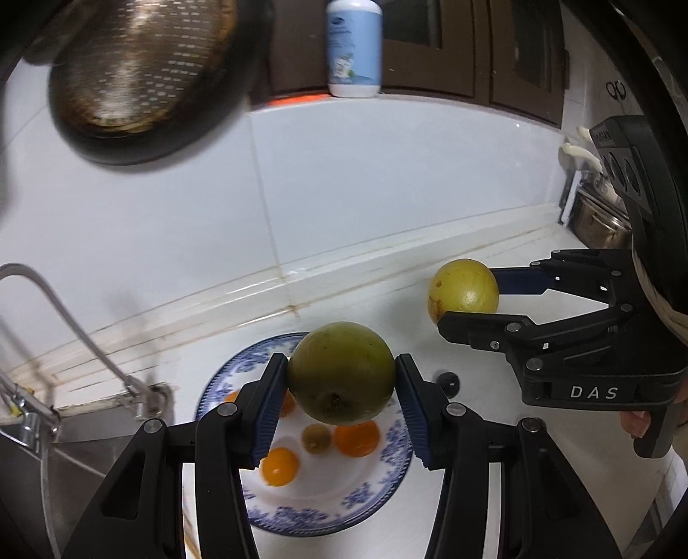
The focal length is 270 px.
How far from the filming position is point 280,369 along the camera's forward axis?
10.0 cm

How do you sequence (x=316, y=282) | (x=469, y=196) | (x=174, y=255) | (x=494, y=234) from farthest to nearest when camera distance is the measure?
(x=494, y=234), (x=469, y=196), (x=316, y=282), (x=174, y=255)

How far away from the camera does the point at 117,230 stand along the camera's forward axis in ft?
0.650

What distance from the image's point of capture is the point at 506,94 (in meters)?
0.317

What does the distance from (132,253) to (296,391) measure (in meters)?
0.255

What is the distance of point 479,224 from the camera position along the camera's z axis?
0.401 m

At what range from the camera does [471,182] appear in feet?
1.130

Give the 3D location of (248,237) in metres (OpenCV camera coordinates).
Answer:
(-0.102, -0.060, 0.275)

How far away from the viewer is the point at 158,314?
0.280m

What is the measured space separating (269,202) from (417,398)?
24.3 centimetres

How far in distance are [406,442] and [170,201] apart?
318mm

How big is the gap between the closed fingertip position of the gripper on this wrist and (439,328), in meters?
0.061

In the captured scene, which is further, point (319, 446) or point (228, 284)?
point (228, 284)

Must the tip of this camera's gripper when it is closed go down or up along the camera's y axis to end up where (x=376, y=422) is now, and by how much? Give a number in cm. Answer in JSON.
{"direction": "down", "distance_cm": 8.7}

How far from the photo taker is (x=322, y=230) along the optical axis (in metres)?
0.308

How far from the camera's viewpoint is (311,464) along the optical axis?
0.649 ft

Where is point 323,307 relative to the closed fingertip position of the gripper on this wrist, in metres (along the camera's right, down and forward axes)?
(-0.023, -0.015, 0.217)

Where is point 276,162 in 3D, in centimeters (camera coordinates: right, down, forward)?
(-6.4, -12.8, 23.4)

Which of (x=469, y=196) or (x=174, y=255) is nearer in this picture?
(x=174, y=255)

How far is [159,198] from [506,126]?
479 mm

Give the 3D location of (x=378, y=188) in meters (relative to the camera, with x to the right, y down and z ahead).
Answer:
(0.045, -0.124, 0.299)

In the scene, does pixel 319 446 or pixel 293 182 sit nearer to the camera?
pixel 319 446

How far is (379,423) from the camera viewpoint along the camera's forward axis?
0.221m

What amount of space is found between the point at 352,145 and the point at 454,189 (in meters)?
0.179

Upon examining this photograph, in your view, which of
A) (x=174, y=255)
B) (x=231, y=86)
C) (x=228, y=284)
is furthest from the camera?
(x=228, y=284)

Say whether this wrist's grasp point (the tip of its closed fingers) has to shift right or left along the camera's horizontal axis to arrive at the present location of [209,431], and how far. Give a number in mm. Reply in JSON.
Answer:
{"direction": "left", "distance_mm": 37}

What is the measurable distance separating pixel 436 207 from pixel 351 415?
13.10 inches
